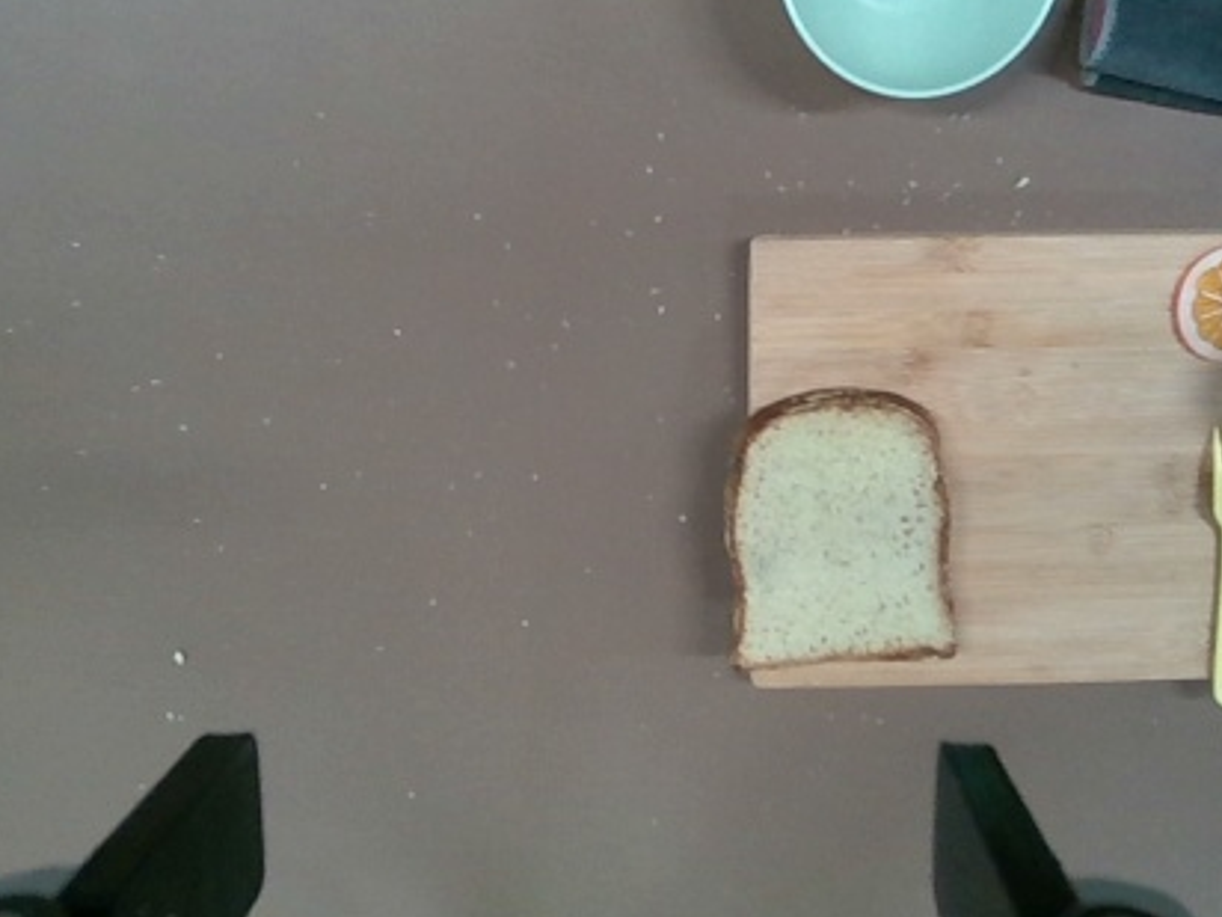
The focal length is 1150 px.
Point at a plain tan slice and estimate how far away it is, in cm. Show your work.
Pixel: (840, 526)
Opposite edges: (830, 389), (845, 659)
Span in the image = √((845 - 830)² + (659 - 389)²) = 270 px
Actual span ≈ 14.1 cm
Distance from the camera = focal length · actual span / span in the image = 1150 · 14.1 / 270 = 60.1 cm
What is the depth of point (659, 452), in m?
0.589
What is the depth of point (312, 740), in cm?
62.9
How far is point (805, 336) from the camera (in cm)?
56.1
